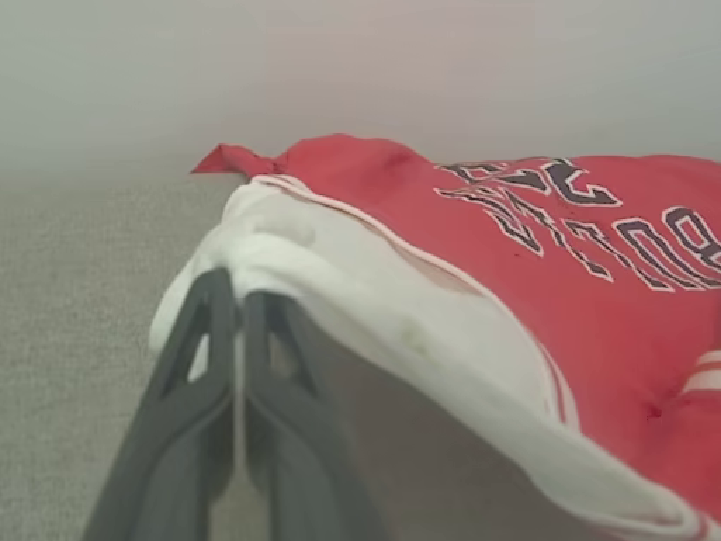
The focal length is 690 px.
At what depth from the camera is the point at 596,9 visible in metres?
0.552

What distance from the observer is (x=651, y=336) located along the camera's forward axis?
29.1 centimetres

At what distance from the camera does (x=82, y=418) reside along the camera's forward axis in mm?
225

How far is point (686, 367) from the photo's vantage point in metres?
0.284

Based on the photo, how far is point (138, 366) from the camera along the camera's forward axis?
0.247m

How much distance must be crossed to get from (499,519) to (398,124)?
1.288ft

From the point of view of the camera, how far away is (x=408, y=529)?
22.0 cm

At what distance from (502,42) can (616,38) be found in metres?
0.100

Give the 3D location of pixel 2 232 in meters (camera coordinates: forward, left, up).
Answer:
(0.295, 0.164, 0.017)

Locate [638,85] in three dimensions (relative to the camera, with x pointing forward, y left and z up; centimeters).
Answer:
(61.6, -23.5, 16.0)

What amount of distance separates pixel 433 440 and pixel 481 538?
1.43 inches

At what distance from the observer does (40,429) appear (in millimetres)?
218

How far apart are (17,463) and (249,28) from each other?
0.356 metres

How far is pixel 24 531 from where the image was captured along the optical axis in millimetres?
192

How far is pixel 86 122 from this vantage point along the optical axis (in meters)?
0.485

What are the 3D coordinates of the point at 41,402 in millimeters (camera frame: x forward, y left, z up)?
(226, 110, -46)
